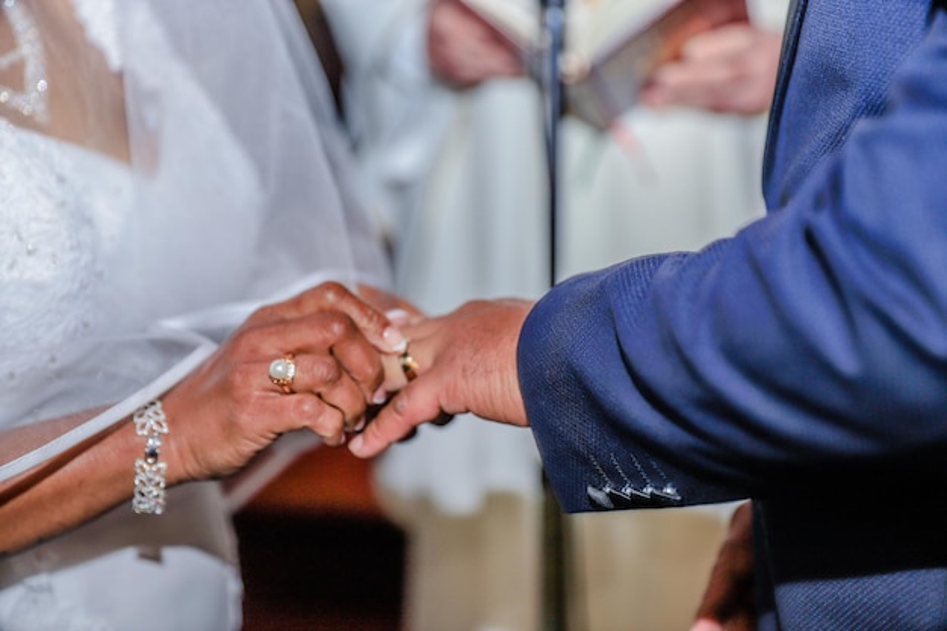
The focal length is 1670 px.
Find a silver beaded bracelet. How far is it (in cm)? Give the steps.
Position in the image: (150, 462)
Endpoints: (149, 513), (152, 401)
Apparent size = sqrt((152 - 149)**2 + (513 - 401)**2) = 112 px
Real size ~ 6.0 cm
Distance from the camera = focal length * real size / apparent size = 1670 * 6.0 / 112 = 89.5 cm
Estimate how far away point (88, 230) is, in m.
0.93
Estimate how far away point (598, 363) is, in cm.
75.6
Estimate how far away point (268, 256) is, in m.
1.03
